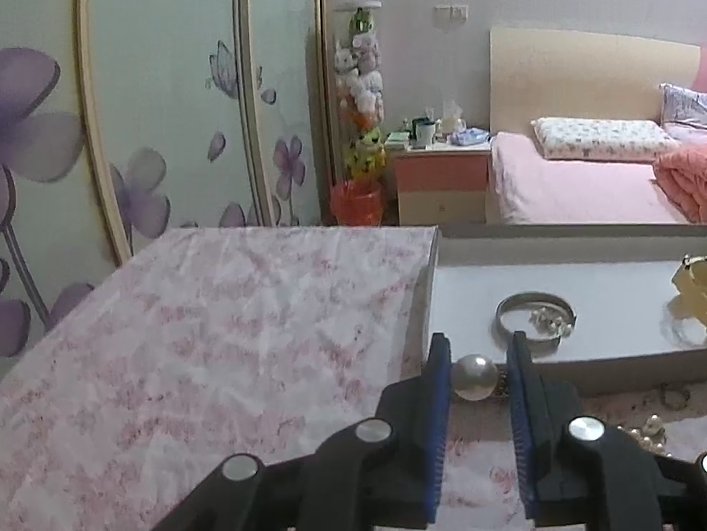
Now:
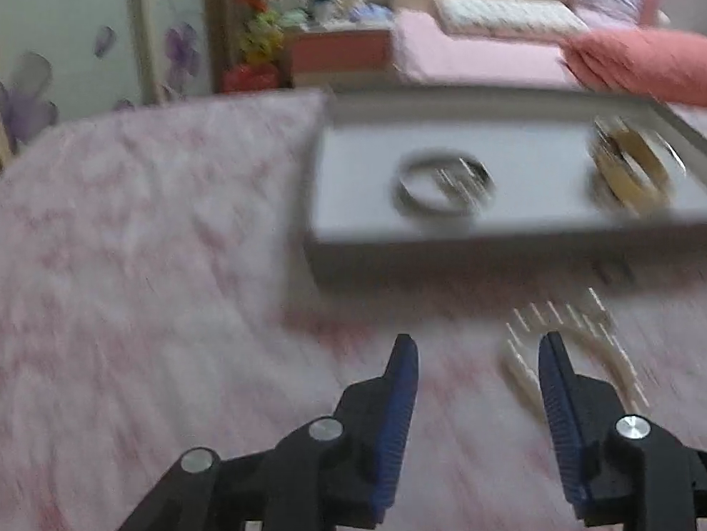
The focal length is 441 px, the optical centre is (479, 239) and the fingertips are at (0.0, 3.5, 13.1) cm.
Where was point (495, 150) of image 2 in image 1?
[582, 286]
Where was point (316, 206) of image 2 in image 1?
[427, 333]
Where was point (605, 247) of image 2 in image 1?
[672, 373]
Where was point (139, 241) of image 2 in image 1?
[270, 346]
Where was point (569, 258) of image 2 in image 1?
[640, 387]
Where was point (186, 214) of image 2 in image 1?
[312, 328]
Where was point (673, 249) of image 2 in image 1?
out of view
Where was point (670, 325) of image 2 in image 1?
out of view
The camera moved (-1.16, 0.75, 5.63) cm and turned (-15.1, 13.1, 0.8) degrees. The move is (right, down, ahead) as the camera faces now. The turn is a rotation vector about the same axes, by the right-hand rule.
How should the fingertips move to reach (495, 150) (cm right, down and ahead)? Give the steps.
Same point in image 1: (582, 286)
Lens distortion: too large to triangulate
Depth by eye ≈ 34.6 cm
Right of the camera = (x − centre x) × depth ÷ focal length = (495 − 479) × 34.6 ÷ 441 = 1.3 cm
Down from the camera = (y − centre y) × depth ÷ focal length = (150 − 239) × 34.6 ÷ 441 = -7.0 cm
Offset = (right, down, depth) − fingertips = (1.3, -7.0, 34.6) − (0.0, 3.5, 13.1) = (1.3, -10.5, 21.5) cm
Is that point where the fingertips would close? no
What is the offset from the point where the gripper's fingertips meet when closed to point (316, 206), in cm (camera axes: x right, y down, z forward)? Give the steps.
Same point in image 1: (427, 333)
Lens distortion: too large to triangulate
Depth by eye ≈ 26.1 cm
Right of the camera ≈ -10.1 cm
Down from the camera ≈ -2.1 cm
Offset = (right, down, depth) − fingertips = (-10.1, -2.1, 26.1) − (0.0, 3.5, 13.1) = (-10.1, -5.6, 13.0) cm
Is that point where the fingertips would close? no
